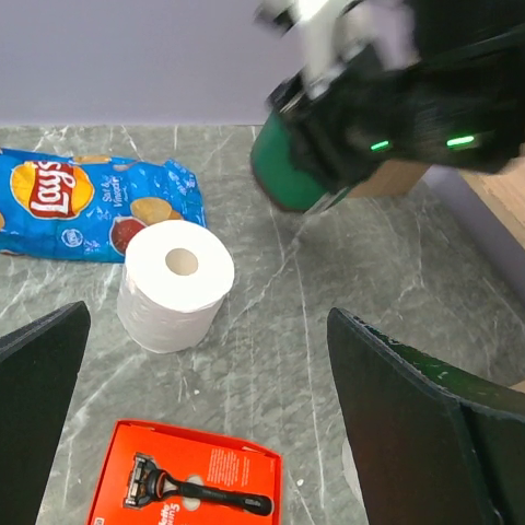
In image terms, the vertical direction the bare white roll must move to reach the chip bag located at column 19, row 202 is up.
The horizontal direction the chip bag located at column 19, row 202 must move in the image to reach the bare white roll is right.
